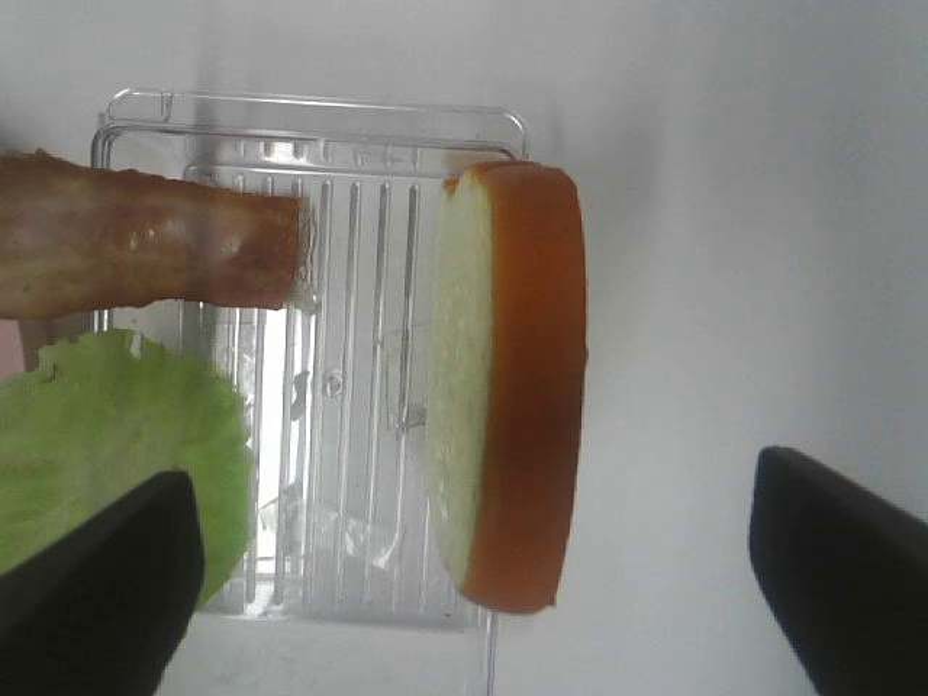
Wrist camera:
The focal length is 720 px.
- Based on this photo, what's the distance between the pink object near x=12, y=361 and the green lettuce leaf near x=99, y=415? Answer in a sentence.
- My estimate is 6.1 cm.
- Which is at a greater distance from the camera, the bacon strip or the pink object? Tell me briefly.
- The pink object, by depth.
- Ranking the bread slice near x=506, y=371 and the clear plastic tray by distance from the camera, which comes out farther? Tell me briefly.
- The clear plastic tray.
